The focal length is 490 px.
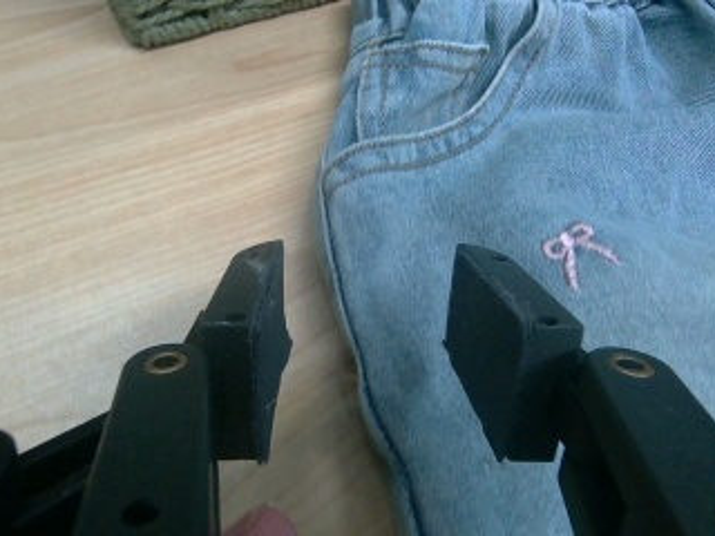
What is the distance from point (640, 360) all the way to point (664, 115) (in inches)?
5.87

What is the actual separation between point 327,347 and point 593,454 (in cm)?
7.4

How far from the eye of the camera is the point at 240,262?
0.094 m

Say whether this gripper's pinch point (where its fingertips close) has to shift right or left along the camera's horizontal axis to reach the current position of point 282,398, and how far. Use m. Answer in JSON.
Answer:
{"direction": "left", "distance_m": 0.022}

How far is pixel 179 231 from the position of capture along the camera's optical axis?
146 millimetres

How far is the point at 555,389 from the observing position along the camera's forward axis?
0.251ft

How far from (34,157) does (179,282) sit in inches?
2.69

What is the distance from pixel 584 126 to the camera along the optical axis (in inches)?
6.89

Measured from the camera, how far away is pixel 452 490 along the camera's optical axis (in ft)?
0.321

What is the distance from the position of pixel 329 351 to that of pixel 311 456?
0.089ft

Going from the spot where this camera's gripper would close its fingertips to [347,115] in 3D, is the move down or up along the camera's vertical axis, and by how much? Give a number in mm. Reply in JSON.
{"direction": "up", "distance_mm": 60}

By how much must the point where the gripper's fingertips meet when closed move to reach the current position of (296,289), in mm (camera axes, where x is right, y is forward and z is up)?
(-19, 25, 1)

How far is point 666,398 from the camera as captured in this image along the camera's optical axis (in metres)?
0.064

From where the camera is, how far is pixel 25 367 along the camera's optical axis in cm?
12.2

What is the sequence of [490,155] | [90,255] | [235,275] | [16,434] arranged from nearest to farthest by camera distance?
[235,275]
[16,434]
[90,255]
[490,155]

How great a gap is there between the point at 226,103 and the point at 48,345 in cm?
9.9

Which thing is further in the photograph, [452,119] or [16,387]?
[452,119]

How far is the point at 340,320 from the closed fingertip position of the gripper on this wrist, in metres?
0.019

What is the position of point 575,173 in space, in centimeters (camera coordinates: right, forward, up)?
(7.1, 16.3, 3.1)

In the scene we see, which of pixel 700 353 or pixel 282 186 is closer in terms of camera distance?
pixel 700 353

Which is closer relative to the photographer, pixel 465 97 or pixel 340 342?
pixel 340 342

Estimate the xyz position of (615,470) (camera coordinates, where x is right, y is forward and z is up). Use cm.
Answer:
(3.0, 5.9, -2.4)

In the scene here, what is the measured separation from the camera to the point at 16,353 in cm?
12.3

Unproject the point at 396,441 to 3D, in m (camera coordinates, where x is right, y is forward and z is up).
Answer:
(0.008, 0.102, -0.036)

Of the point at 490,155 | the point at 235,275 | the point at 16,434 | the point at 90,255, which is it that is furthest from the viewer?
the point at 490,155

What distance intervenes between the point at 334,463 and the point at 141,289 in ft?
0.236

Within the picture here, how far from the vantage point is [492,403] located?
0.085 metres
